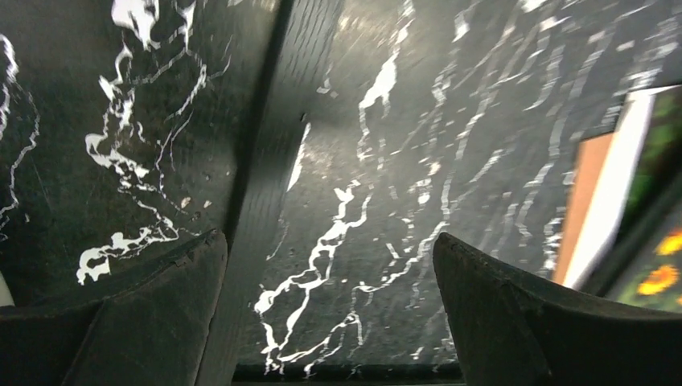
Distance from camera to the surface at [333, 333]: does it exceed 0.2 meters? Answer: yes
depth from camera for the surface at [500, 340]
(Unit: metres) Answer: 0.09
Does the surface at [486, 221] or the surface at [440, 326] sit farther from the camera? Answer: surface at [440, 326]
0.4 meters — is the surface at [155, 204] closer than that to the camera? Answer: yes
Would the surface at [275, 299] be more than 0.5 meters from the camera in this shot? Answer: no
Estimate depth: the surface at [244, 325]. (Unit: metres) Answer: 0.25
What's the straight distance from the surface at [275, 299] over to the surface at [440, 326] in metres? Answer: 0.16
